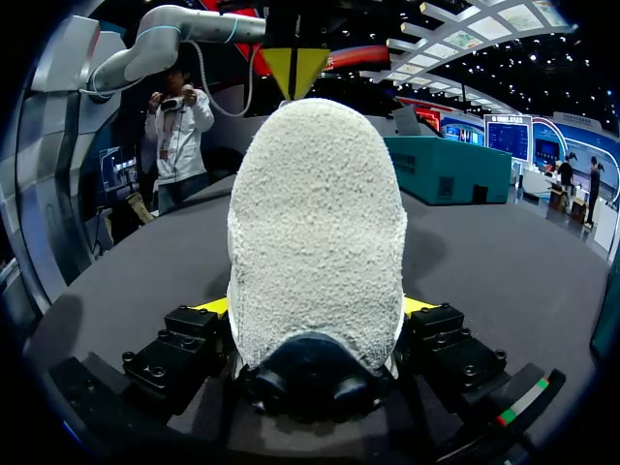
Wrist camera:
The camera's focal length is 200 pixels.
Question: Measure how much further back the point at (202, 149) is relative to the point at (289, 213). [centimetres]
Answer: 234.6

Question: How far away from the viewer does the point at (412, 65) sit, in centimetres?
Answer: 398.1

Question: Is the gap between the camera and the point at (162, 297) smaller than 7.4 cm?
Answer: No.

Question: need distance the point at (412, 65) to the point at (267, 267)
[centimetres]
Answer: 649.7

